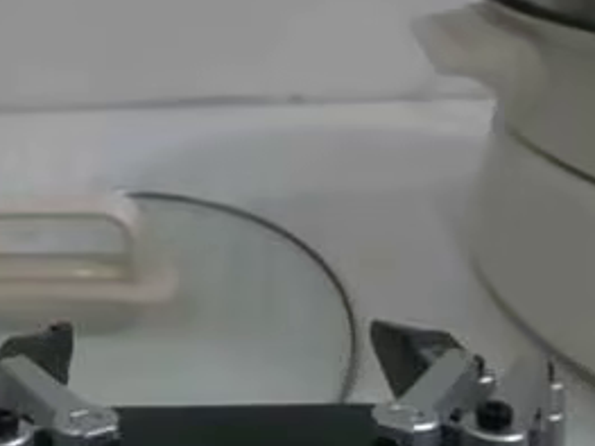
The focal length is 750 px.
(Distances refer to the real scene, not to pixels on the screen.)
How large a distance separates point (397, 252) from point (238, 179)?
0.134 m

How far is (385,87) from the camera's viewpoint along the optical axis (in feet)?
2.160

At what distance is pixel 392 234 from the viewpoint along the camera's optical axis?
451mm

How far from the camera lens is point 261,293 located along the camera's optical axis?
1.265 feet

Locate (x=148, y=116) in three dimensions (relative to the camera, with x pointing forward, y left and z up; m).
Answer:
(0.624, 0.129, 0.091)

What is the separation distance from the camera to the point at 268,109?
641mm

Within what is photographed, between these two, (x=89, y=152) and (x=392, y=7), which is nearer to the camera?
(x=89, y=152)

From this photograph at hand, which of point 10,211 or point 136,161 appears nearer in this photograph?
point 10,211

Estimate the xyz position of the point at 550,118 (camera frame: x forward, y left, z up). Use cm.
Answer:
(31.1, -9.9, 4.2)

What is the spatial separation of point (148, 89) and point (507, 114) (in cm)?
38.4

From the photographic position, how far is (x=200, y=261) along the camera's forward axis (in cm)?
41.2

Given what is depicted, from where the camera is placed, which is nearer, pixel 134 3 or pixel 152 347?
pixel 152 347

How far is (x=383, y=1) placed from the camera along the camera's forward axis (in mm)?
625

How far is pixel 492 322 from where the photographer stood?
37.6 centimetres

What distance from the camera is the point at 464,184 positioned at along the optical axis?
512mm

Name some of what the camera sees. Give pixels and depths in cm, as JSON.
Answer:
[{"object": "lid", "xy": [69, 304], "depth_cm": 35.8}]

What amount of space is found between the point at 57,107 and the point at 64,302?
34.1 centimetres

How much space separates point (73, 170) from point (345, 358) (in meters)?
0.277
